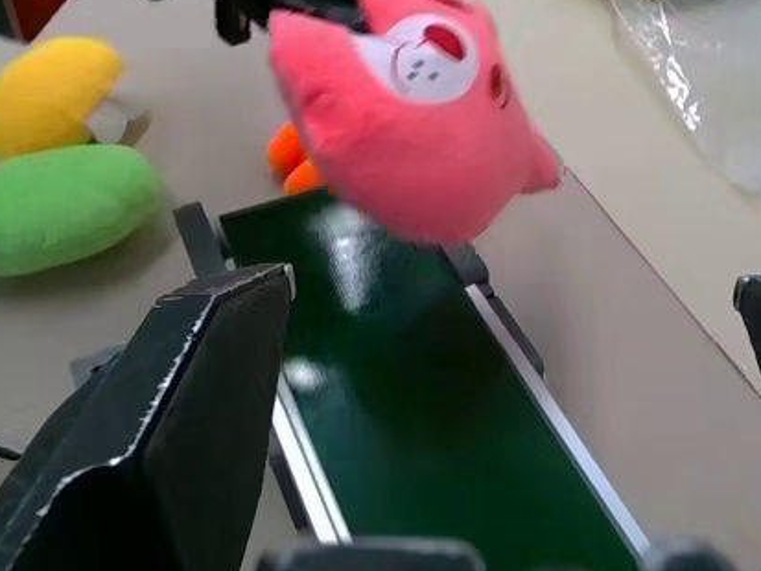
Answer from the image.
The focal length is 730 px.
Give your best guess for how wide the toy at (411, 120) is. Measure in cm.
Around 7.1 centimetres, I'd say.
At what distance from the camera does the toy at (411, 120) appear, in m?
Roughly 0.225 metres.
